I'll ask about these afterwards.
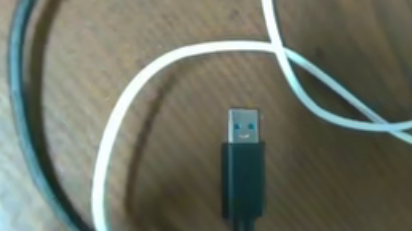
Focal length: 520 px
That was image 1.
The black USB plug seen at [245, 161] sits 188 millimeters from the camera.
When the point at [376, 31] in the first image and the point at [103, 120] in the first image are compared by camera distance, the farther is the point at [376, 31] in the first image.
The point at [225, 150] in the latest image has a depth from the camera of 189 millimeters.
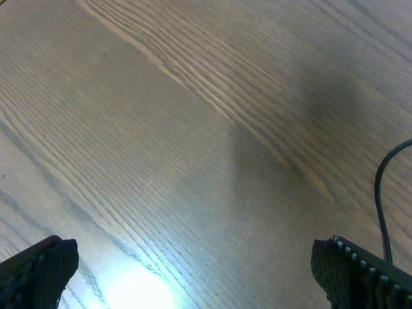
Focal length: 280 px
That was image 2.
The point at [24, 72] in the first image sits 178 millimeters from the camera.
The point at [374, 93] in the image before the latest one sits 209 millimeters from the camera.
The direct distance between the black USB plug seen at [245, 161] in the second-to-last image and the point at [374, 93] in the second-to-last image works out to 65 millimeters.
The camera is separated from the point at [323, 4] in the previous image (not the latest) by 206 millimeters.
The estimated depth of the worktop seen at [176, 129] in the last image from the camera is 335 millimeters.
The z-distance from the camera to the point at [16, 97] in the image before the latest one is 175 millimeters.
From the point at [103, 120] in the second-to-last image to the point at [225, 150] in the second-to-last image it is 44 millimeters.
